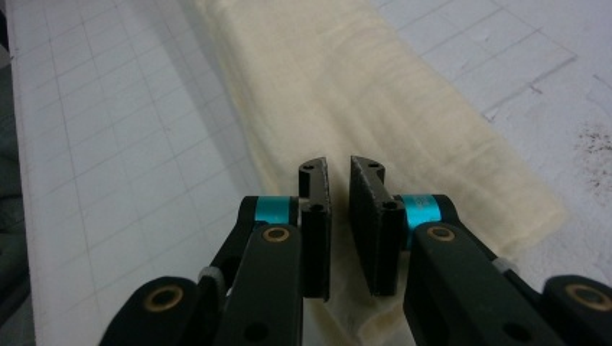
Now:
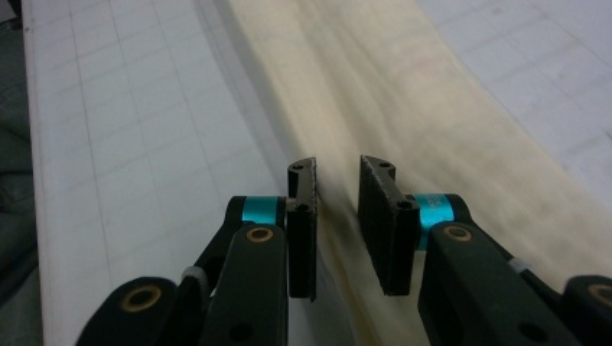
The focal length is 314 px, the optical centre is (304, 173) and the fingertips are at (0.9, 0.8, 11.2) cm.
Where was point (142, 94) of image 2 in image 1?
[114, 102]
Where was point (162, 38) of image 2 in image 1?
[131, 50]
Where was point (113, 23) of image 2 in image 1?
[87, 43]
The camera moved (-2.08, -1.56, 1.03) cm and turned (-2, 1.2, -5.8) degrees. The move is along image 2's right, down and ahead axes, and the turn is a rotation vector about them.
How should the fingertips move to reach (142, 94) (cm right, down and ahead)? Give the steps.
In image 1: (114, 102)
Lens distortion: small
Without the rotation = (114, 102) rotated by (2, -1.2, 5.8) degrees = (112, 70)
Parallax in x = 112 − 142 = -30 px
Pixels from centre = 112 − 304 = -192 px
Depth = (focal length × move right − pixels from centre × move ahead) / parallax = (314 × (-2.08) − (-192) × 1.03) / (-30) = (-653.12 − (-197.76)) / (-30) = -455.36 / (-30) = 15.2 cm
Right of the camera = (x − centre x) × depth / focal length = (142 − 304) × 15.2 / 314 = -7.8 cm
Down from the camera = (y − centre y) × depth / focal length = (94 − 173) × 15.2 / 314 = -3.8 cm
From the fingertips = (right, down, depth) − fingertips = (-7.8, -3.8, 15.2) − (0.9, 0.8, 11.2) = (-8.7, -4.6, 4.0) cm
If I closed now, would that point be between the fingertips? no
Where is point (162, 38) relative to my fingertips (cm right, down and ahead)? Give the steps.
In image 1: (131, 50)
Lens distortion: small
Without the rotation = (131, 50) rotated by (2, -1.2, 5.8) degrees = (134, 18)
Parallax in x = 134 − 162 = -28 px
Pixels from centre = 134 − 304 = -170 px
Depth = (focal length × move right − pixels from centre × move ahead) / parallax = (314 × (-2.08) − (-170) × 1.03) / (-28) = (-653.12 − (-175.1)) / (-28) = -478.02 / (-28) = 17.1 cm
Right of the camera ≈ -7.8 cm
Down from the camera ≈ -7.5 cm
From the fingertips = (right, down, depth) − fingertips = (-7.8, -7.5, 17.1) − (0.9, 0.8, 11.2) = (-8.7, -8.3, 5.9) cm
If I closed now, would that point be between the fingertips? no
